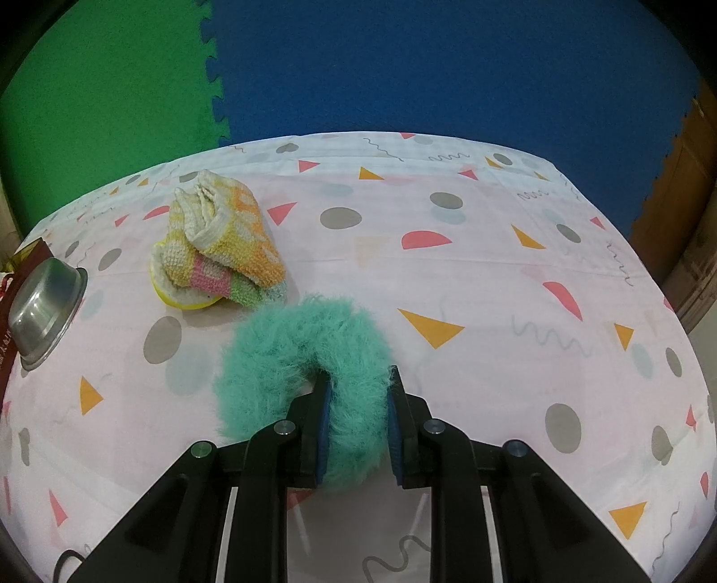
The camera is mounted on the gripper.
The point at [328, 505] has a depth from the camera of 0.089 m.
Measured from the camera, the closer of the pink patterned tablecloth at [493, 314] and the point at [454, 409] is the point at [454, 409].
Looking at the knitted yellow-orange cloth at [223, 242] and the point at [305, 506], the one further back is the knitted yellow-orange cloth at [223, 242].
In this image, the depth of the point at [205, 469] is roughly 0.056 m.
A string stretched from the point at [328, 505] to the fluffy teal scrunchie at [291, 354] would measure 0.064 m.
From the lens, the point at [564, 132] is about 0.323 m away.
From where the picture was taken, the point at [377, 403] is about 0.097 m away.
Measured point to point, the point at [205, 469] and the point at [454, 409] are 0.103 m apart.
